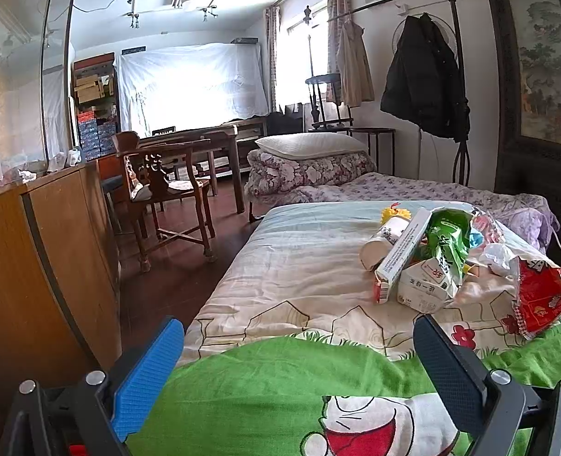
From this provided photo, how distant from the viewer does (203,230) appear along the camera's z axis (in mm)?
1532

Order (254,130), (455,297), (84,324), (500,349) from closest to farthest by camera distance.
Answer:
(500,349) → (455,297) → (84,324) → (254,130)

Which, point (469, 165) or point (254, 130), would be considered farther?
point (254, 130)

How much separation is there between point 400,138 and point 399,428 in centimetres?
212.2

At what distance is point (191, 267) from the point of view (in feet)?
5.007

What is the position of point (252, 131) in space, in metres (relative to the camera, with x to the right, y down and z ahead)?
(-0.399, -1.329, 3.718)

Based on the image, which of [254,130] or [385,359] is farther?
[254,130]

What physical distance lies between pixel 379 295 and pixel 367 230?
0.659 feet

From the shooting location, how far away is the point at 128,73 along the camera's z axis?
2.816 meters

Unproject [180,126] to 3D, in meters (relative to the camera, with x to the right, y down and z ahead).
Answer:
(-1.266, -1.277, 3.252)

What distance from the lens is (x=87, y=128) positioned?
9.403ft

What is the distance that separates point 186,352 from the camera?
217 mm

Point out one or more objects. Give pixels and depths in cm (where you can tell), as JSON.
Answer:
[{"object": "red snack bag", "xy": [546, 292]}, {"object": "green wrapper", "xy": [450, 242], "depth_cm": 24.9}, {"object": "paper cup", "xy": [380, 247], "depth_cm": 31.5}, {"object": "long white box", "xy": [403, 247], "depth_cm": 25.8}, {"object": "milk carton", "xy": [422, 288], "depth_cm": 23.8}, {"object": "wooden cabinet", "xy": [22, 275]}]

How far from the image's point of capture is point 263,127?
12.360 ft

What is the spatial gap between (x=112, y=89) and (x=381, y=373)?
4050 millimetres

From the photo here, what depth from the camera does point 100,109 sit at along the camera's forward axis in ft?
9.545

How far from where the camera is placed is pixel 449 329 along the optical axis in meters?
0.205

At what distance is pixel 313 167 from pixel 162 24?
3073 millimetres
